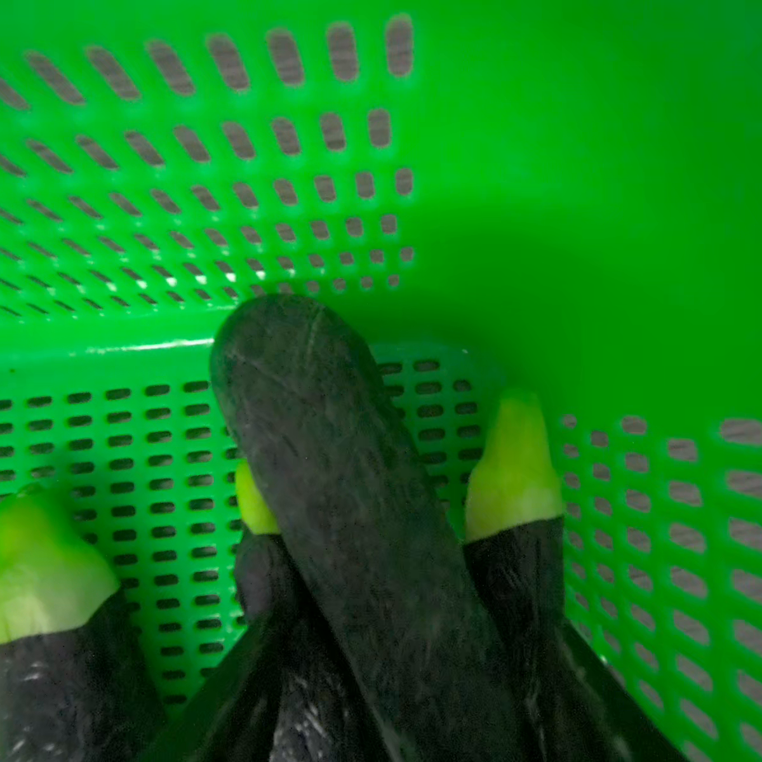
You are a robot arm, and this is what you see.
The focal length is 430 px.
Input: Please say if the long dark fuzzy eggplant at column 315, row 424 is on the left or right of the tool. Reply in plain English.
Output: To reach the long dark fuzzy eggplant at column 315, row 424, the hand has to go left.
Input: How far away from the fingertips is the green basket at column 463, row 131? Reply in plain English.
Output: From the fingertips, the distance to the green basket at column 463, row 131 comes to 9 centimetres.
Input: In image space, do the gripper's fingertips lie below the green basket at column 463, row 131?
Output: Yes.
